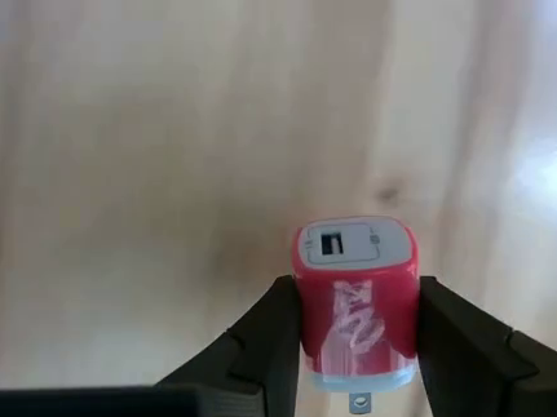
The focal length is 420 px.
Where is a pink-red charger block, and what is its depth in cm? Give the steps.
Location: (354, 304)
Edges: (353, 217), (362, 391)
Size in pixels = √((362 - 353)² + (391 - 217)²) = 174 px
Physical size ≈ 4.1 cm
Distance = focal length · physical size / size in pixels = 420 · 4.1 / 174 = 9.9 cm
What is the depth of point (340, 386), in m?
0.098
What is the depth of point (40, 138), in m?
0.095
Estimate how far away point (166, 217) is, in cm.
10.9
